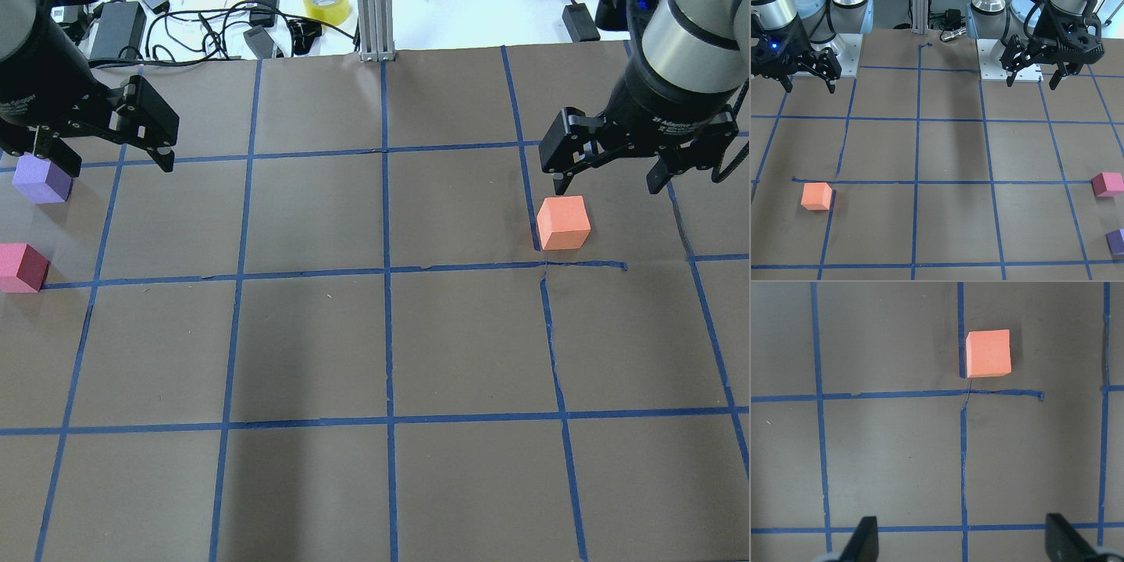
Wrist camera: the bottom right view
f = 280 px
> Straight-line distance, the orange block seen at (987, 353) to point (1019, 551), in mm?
It's about 349mm.
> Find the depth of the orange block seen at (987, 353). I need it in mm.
I'd say 399mm.
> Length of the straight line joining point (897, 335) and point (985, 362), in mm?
Best guess: 160mm.
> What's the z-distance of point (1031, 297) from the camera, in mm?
Somewhere near 448mm.
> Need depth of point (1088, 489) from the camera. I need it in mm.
Roughly 474mm.
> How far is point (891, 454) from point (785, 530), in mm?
Best guess: 240mm.
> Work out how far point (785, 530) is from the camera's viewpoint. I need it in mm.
It's 497mm away.
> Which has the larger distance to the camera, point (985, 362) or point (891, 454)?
Point (891, 454) is the farther one.
